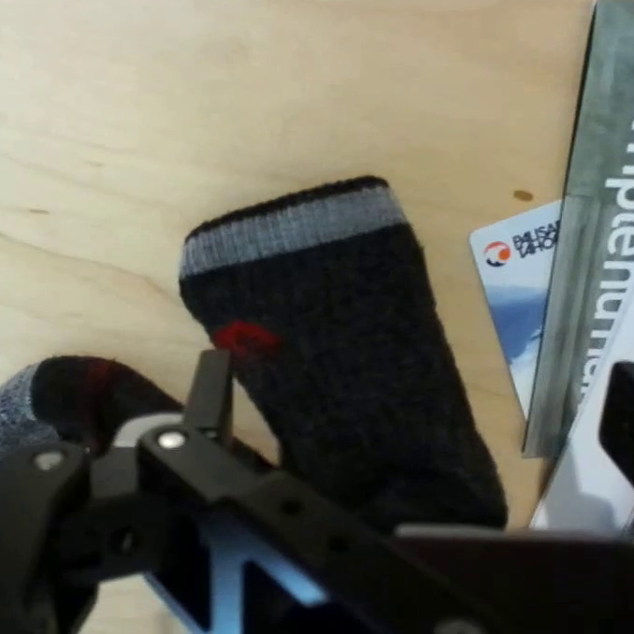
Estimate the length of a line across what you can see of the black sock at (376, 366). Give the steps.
Real size ~ 6.1 cm
Edges: (257, 407), (447, 343)
Apparent size = sqrt((447 - 257)**2 + (407 - 343)**2) = 200 px
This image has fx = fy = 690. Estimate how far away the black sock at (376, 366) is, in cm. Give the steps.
Distance from the camera = focal length * real size / apparent size = 690 * 6.1 / 200 = 21.0 cm
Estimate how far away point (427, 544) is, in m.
0.09
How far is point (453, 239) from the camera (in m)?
0.23
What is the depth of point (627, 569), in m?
0.09
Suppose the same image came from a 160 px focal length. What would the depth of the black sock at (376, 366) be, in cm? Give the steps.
Distance from the camera = focal length * real size / apparent size = 160 * 6.1 / 200 = 4.9 cm
